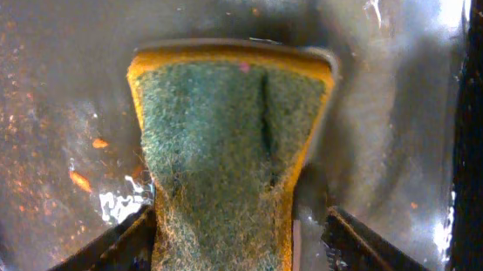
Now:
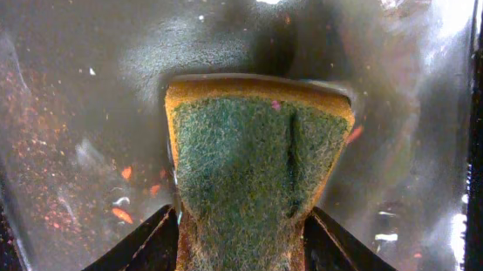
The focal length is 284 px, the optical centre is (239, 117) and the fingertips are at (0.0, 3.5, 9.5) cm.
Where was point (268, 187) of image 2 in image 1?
[241, 158]
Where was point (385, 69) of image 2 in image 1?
[372, 30]
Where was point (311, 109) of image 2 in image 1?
[285, 71]
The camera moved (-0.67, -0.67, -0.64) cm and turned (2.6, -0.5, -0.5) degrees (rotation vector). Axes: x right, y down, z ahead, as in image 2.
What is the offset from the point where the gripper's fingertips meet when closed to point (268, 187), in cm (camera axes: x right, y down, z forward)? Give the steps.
Same point in image 1: (241, 158)
Lens distortion: small
Without the rotation = (241, 158) rotated by (-2.6, 0.5, 0.5) degrees = (243, 171)
Disparity in x = 243 − 268 = -25 px
Pixels from centre = 243 − 239 = 4 px
Depth = (focal length × move right − pixels from centre × move ahead) ÷ disparity = (284 × (-0.67) − 4 × (-0.64)) ÷ (-25) = (-190.28 − (-2.56)) ÷ (-25) = -187.72 ÷ (-25) = 7.5 cm
Right of the camera = (x − centre x) × depth ÷ focal length = (268 − 239) × 7.5 ÷ 284 = 0.8 cm
Down from the camera = (y − centre y) × depth ÷ focal length = (187 − 117) × 7.5 ÷ 284 = 1.8 cm
Offset = (right, down, depth) − fingertips = (0.8, 1.8, 7.5) − (0.0, 3.5, 9.5) = (0.8, -1.7, -2.0) cm
Is that point where the fingertips would close? no
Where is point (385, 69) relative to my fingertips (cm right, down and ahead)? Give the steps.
Same point in image 1: (372, 30)
Lens distortion: small
Without the rotation = (372, 30) rotated by (-2.6, 0.5, 0.5) degrees = (374, 45)
Disparity in y = 45 − 69 = -24 px
Pixels from centre = 45 − 117 = -72 px
Depth = (focal length × move down − pixels from centre × move ahead) ÷ disparity = (284 × (-0.67) − (-72) × (-0.64)) ÷ (-24) = (-190.28 − 46.08) ÷ (-24) = -236.36 ÷ (-24) = 9.8 cm
Right of the camera = (x − centre x) × depth ÷ focal length = (385 − 239) × 9.8 ÷ 284 = 5.0 cm
Down from the camera = (y − centre y) × depth ÷ focal length = (69 − 117) × 9.8 ÷ 284 = -1.7 cm
Offset = (right, down, depth) − fingertips = (5.0, -1.7, 9.8) − (0.0, 3.5, 9.5) = (5.0, -5.2, 0.3) cm
Is that point where the fingertips would close? no
